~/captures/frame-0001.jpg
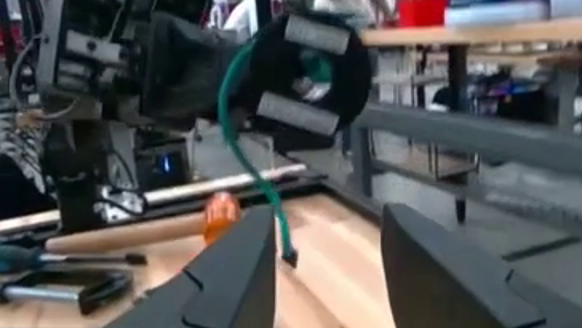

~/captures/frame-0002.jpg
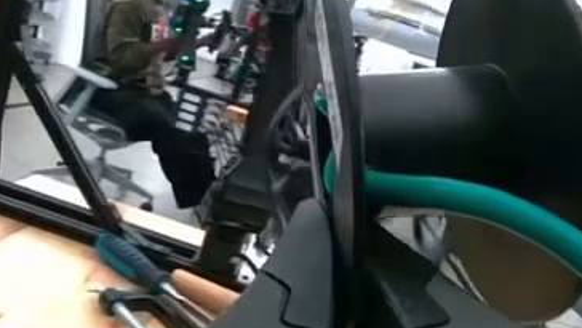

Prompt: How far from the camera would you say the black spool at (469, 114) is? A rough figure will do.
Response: 0.1 metres.

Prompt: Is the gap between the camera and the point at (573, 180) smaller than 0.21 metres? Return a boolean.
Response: True

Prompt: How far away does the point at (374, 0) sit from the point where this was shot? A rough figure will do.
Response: 5.4 metres.

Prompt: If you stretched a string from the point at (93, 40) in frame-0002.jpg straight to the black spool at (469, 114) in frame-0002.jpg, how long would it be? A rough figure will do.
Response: 3.0 metres.

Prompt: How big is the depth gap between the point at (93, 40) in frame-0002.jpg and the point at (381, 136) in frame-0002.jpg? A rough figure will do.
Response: 2.7 metres.

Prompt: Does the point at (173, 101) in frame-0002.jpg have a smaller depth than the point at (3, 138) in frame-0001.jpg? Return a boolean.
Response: False

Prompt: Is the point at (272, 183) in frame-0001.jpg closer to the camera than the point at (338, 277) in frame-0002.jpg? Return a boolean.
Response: False

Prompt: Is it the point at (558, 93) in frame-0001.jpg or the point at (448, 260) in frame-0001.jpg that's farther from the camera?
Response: The point at (558, 93) in frame-0001.jpg.

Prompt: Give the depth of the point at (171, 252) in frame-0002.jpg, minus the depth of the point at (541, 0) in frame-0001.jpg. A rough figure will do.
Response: -0.6 metres.

